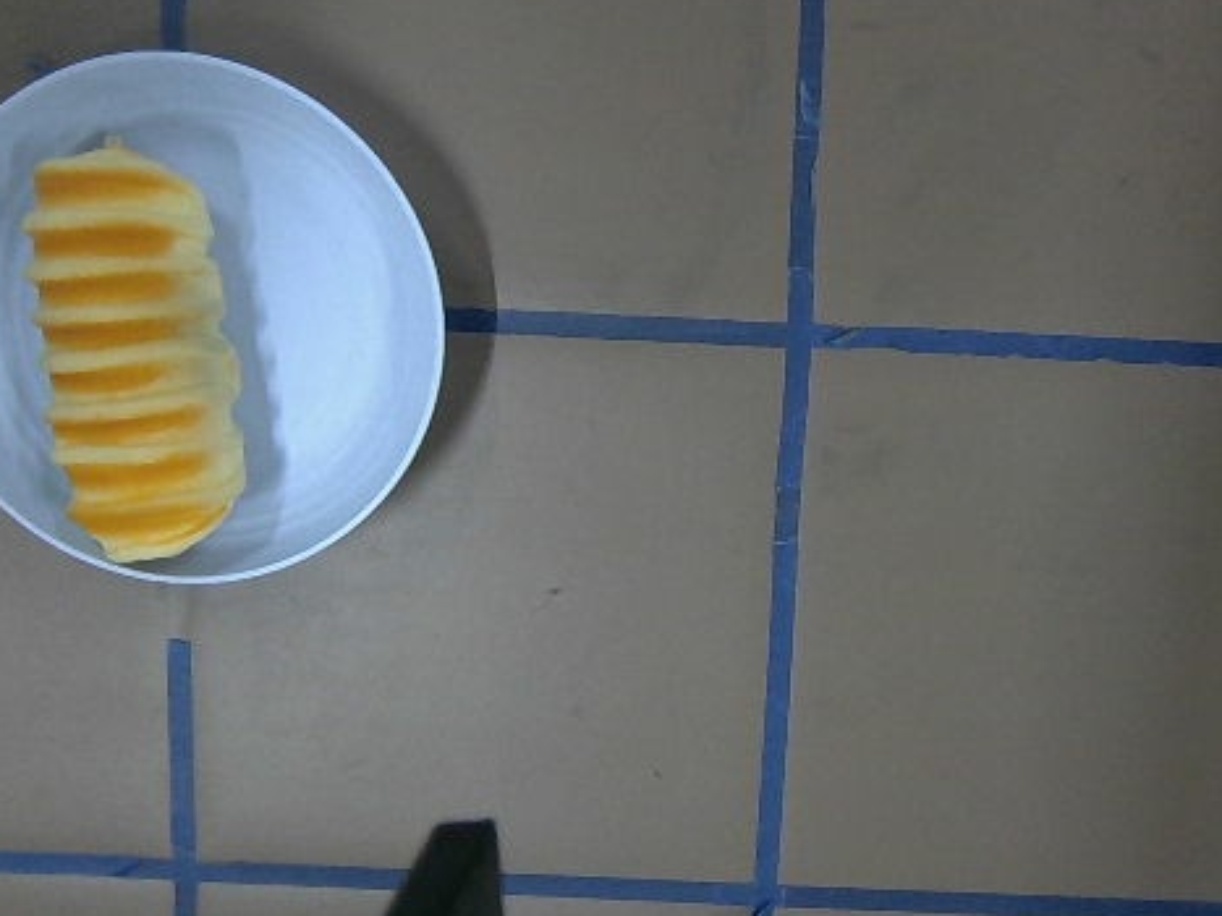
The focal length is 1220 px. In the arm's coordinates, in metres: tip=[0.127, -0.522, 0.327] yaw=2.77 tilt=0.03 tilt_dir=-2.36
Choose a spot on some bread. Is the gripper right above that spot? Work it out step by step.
Bread: pixel (137, 354)
Going straight down, the gripper lands at: (794, 477)
Gap right in the picture ~ -0.237 m
Gap up in the picture ~ 0.057 m
Picture right, in the arm's axes = (cos(yaw), sin(yaw)) = (cos(2.77), sin(2.77)) = (-0.932, 0.363)
Picture up, in the arm's axes = (-sin(yaw), cos(yaw)) = (-0.363, -0.932)
Move = gap right * picture right + gap up * picture up = -0.237 * (-0.932, 0.363) + 0.057 * (-0.363, -0.932) = (0.200, -0.139) m
Target = tip + move = (0.127, -0.522) + (0.200, -0.139) = (0.327, -0.661) m
Distance to move = sqrt(0.200**2 + (-0.139)**2) = 0.244 m
Lined up (within 0.02 m)? 0.244 >= 0.02, so no
